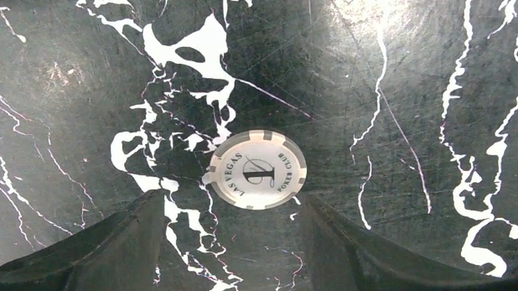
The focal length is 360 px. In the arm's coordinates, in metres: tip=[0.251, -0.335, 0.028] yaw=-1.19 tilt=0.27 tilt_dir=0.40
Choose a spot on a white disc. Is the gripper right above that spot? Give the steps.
White disc: pixel (258, 169)
Spot straight below the gripper: (230, 186)
Offset right in the image ≈ 0.011 m
Offset up in the image ≈ 0.009 m
Image right, in the arm's axes = (cos(yaw), sin(yaw)) = (cos(-1.19), sin(-1.19)) = (0.372, -0.928)
Image up, in the arm's axes = (-sin(yaw), cos(yaw)) = (0.928, 0.372)
Move = offset right × image right + offset up × image up = 0.011 × (0.372, -0.928) + 0.009 × (0.928, 0.372) = (0.012, -0.007) m
Target = tip + move = (0.251, -0.335) + (0.012, -0.007) = (0.263, -0.342) m
Length of the move = √(0.012² + (-0.007)²) = 0.014 m
Lined up (within 0.02 m)? 0.014 < 0.02, so yes
